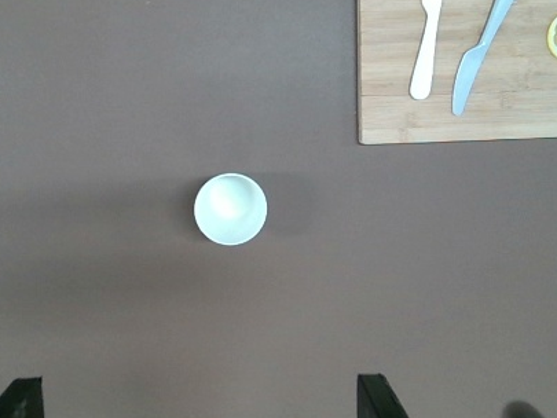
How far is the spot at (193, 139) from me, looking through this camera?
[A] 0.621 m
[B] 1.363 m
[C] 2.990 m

A

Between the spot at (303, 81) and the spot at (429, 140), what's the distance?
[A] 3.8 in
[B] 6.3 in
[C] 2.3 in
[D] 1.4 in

B

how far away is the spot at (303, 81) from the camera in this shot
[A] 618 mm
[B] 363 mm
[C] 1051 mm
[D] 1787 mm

A

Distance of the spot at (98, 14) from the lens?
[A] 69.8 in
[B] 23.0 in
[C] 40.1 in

B

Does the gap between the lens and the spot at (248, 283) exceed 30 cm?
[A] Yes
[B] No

A

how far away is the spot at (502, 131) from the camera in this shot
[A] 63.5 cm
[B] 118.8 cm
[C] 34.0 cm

A

